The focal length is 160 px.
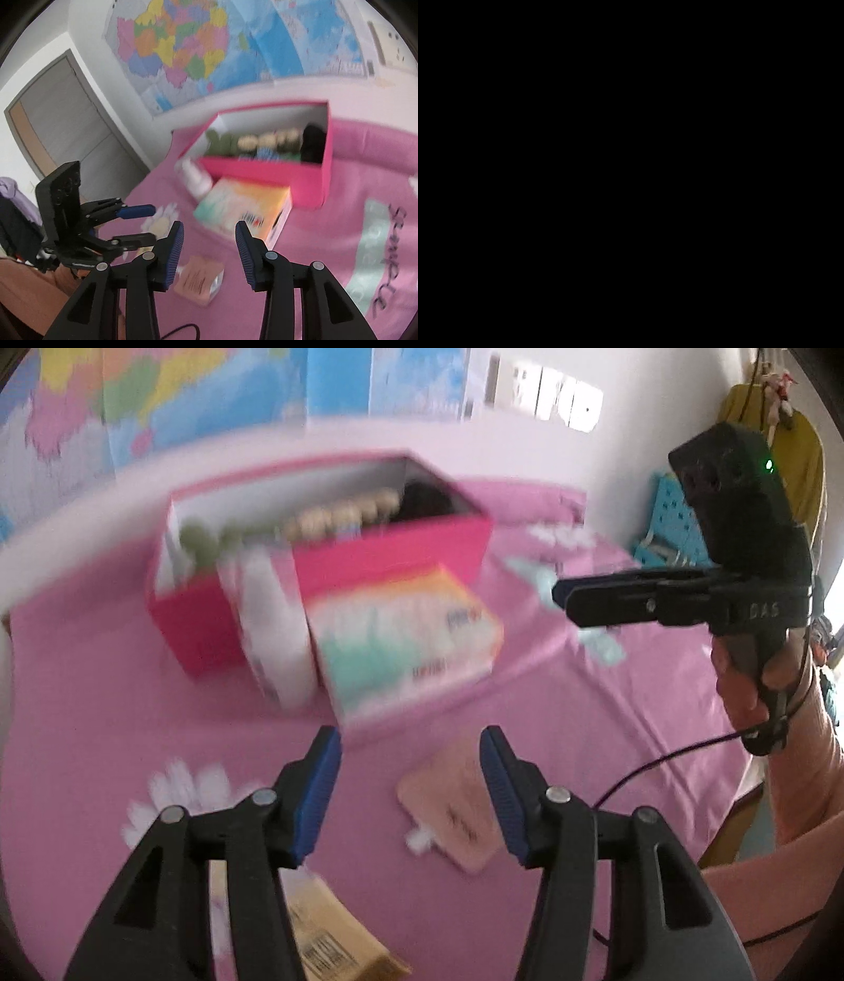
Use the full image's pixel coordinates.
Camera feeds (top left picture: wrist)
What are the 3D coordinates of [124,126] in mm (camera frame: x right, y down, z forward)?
(-806, -543, 1311)

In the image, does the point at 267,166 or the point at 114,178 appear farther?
the point at 114,178

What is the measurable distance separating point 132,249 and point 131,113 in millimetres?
1091

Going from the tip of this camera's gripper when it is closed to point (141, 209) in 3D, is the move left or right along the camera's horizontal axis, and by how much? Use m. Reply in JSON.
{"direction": "left", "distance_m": 0.101}

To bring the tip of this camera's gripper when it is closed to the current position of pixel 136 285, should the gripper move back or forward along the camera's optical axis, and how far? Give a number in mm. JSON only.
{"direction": "back", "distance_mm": 75}

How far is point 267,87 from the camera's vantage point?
0.306 metres

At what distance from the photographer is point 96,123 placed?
1124mm

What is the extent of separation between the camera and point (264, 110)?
318mm

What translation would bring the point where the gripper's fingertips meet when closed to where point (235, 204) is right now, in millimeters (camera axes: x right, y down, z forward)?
(34, -7, 97)

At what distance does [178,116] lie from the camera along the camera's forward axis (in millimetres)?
639

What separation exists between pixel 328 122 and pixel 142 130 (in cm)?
116.3

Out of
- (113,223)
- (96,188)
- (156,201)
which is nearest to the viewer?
(156,201)

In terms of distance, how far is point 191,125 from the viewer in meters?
0.632

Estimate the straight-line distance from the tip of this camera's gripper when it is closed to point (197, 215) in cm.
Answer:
13.3

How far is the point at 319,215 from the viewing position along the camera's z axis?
7.84 inches

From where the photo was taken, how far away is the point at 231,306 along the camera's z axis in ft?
0.559

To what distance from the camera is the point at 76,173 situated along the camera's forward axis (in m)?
0.154

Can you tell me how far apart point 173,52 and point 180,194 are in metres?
0.437

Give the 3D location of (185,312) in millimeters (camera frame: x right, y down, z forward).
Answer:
(-38, 197, 187)

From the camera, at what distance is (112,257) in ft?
0.464

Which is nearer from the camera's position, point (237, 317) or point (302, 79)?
point (237, 317)

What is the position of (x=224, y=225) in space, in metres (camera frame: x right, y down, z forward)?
(0.020, 0.057, 0.219)

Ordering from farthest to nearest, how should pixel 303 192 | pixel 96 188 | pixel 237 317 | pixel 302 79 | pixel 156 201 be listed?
pixel 96 188
pixel 156 201
pixel 302 79
pixel 303 192
pixel 237 317

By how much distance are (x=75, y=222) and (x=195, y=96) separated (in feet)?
1.610

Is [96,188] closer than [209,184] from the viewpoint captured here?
No

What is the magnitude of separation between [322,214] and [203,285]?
21.0cm

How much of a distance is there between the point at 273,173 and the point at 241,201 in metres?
0.060
